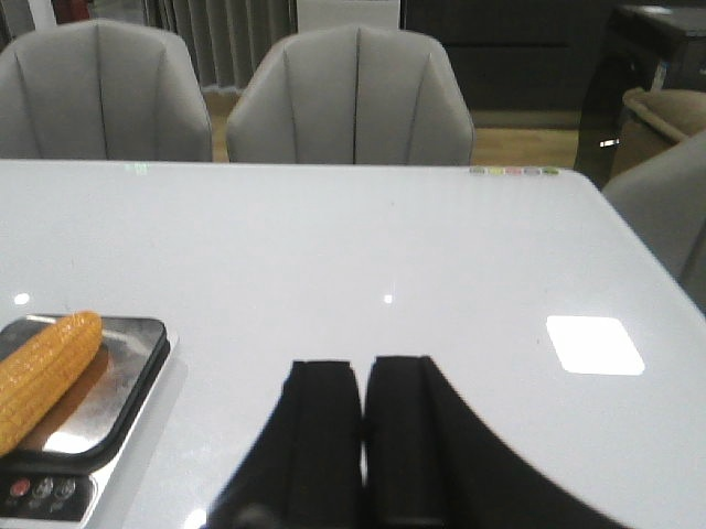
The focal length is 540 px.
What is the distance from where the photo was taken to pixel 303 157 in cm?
116.4

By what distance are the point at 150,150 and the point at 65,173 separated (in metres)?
0.326

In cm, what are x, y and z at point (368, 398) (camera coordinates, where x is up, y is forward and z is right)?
(-2.9, 10.6, 0.4)

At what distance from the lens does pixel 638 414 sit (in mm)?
436

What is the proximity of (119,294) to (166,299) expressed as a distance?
5.0 cm

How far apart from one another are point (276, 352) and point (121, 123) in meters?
0.865

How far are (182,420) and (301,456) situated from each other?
0.376 meters

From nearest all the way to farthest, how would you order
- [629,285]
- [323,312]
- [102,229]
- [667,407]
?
[667,407] < [323,312] < [629,285] < [102,229]

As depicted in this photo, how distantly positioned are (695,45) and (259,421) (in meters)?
1.735

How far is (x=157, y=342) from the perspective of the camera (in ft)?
1.460

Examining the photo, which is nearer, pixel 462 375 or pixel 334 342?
pixel 462 375

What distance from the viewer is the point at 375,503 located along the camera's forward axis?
0.080 m

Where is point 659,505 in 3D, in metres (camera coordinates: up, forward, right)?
(-0.171, 0.367, 0.208)

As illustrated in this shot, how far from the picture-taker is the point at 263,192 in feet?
2.598

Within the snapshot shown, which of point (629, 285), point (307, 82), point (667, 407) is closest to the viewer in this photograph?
point (667, 407)

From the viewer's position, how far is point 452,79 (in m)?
1.060

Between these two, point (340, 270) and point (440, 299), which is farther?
point (340, 270)

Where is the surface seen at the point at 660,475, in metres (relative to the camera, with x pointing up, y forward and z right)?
(-0.159, 0.388, 0.220)

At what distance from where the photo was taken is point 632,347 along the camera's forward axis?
19.85 inches

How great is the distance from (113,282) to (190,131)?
0.550m

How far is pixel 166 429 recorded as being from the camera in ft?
1.367

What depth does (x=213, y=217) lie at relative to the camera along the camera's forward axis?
720 millimetres
